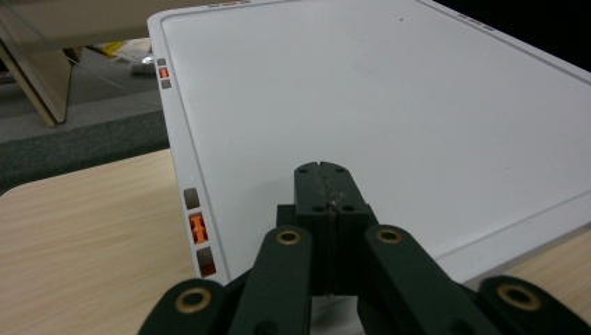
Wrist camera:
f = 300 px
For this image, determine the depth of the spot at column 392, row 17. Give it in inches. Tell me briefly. Depth: 9.6 in.
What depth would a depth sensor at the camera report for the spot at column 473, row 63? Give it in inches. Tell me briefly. Approximately 7.6 in.
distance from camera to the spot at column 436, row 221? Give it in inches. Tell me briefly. 3.7 in.
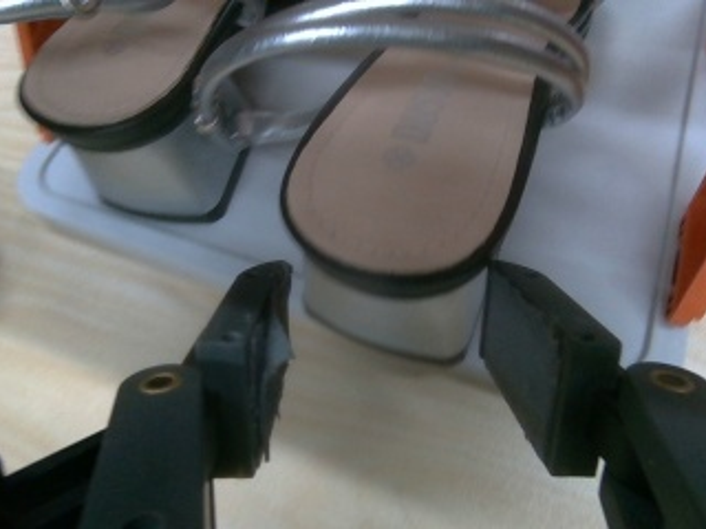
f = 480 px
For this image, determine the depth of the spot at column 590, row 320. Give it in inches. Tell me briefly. Depth: 3.0 in.
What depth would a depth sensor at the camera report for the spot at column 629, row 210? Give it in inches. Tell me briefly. Approximately 6.0 in.
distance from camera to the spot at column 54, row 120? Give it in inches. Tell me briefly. 5.0 in.
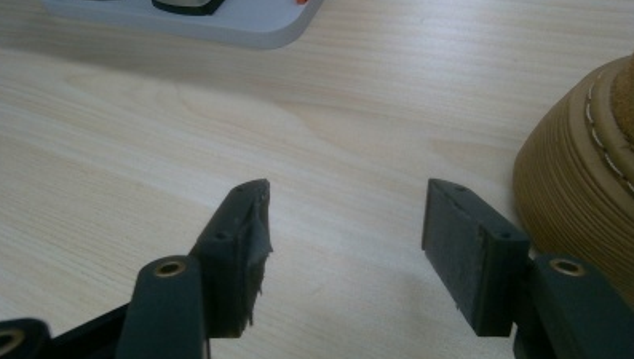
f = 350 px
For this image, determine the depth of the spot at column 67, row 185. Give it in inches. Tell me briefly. Depth: 7.3 in.
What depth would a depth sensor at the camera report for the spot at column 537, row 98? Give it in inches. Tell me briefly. Approximately 6.6 in.
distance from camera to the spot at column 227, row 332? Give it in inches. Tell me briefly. 2.8 in.
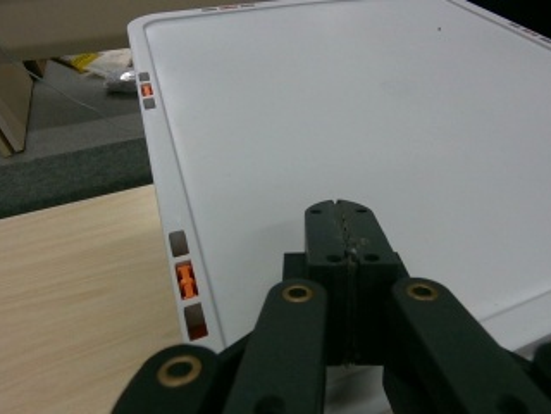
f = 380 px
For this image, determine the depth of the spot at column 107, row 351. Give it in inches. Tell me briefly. Depth: 10.6 in.
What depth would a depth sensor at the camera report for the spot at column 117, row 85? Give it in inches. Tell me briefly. Approximately 69.7 in.
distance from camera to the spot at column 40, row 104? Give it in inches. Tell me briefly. 67.3 in.
